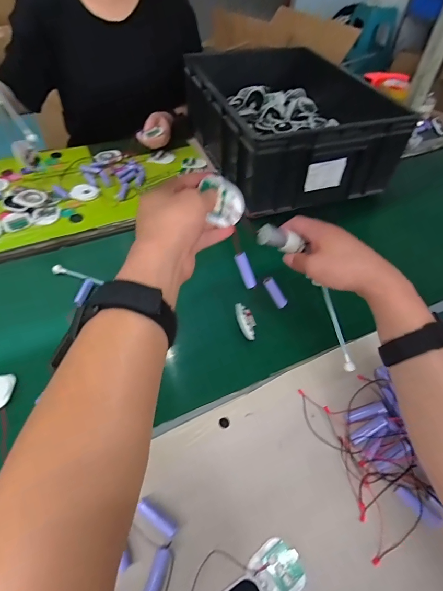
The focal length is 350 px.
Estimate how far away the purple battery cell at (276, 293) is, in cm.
51.3
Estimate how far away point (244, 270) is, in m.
0.461
